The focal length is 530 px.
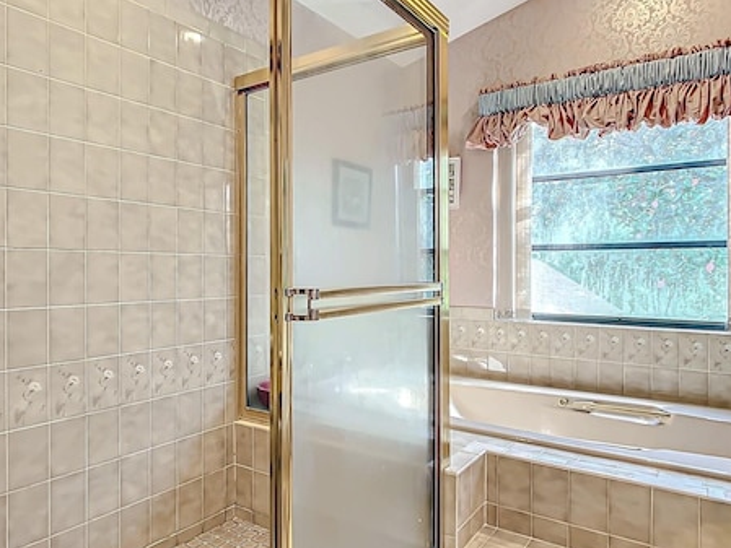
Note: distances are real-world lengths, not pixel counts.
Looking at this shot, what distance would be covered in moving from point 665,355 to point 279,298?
235cm

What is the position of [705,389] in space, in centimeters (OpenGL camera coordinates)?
(164, -56, -262)

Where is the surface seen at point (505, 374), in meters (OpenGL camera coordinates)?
(0.82, -0.60, -3.17)

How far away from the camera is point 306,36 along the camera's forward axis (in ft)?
4.00

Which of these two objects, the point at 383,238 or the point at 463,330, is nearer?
the point at 383,238

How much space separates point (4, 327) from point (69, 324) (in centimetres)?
20

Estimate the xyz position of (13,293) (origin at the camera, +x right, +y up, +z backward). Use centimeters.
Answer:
(-105, -6, -153)

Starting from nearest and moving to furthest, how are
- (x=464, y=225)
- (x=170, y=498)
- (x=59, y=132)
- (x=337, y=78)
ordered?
1. (x=337, y=78)
2. (x=59, y=132)
3. (x=170, y=498)
4. (x=464, y=225)

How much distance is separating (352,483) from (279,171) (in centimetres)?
84

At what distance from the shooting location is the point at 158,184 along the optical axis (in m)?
1.97

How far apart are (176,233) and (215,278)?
28 centimetres

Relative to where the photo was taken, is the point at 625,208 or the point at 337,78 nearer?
the point at 337,78

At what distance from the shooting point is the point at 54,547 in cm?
163

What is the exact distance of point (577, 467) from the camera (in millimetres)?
1784

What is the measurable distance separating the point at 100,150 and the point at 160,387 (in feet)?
2.94

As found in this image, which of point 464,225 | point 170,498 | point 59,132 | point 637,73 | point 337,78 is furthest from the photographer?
point 464,225

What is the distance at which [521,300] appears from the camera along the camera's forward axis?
314 cm

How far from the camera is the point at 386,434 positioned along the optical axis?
1547 mm

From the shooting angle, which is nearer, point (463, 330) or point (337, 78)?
point (337, 78)

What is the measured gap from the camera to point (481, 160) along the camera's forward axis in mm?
3235

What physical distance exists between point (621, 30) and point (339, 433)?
8.59 ft

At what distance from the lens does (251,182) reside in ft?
7.66

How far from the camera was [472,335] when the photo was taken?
3.29 m
